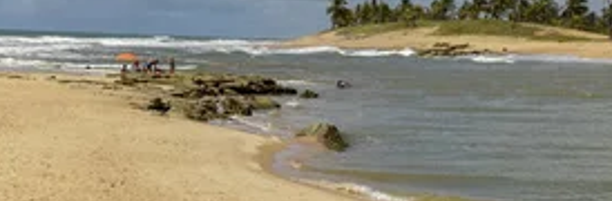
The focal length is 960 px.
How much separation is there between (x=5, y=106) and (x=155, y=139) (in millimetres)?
6842

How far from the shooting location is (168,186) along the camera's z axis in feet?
44.9

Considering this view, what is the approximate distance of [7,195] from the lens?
38.7 feet

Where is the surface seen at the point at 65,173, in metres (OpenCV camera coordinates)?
(-3.52, 1.07, 13.99)

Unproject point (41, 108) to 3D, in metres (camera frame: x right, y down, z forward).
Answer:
(-6.86, 0.20, 24.66)

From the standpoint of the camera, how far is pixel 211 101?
96.1 feet

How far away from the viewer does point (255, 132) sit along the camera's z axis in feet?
76.6

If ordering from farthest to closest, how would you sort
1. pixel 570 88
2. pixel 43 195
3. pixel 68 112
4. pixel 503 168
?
pixel 570 88 → pixel 68 112 → pixel 503 168 → pixel 43 195

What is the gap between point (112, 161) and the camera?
15.7m

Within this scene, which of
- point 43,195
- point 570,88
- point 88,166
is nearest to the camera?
point 43,195

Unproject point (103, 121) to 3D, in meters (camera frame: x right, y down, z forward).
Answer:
(-4.73, 0.50, 22.33)

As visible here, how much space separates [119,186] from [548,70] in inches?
1930

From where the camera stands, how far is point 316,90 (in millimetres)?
40046

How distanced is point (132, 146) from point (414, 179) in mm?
5419

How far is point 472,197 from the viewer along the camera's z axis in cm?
1465

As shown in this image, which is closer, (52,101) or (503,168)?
(503,168)

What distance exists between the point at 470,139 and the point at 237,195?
1009 centimetres

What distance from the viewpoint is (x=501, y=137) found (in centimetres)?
2277

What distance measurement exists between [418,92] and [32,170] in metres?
26.2

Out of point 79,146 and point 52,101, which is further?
point 52,101

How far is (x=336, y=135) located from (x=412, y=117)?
24.1 ft

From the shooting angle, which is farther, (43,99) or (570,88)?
(570,88)

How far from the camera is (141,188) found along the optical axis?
43.5 ft
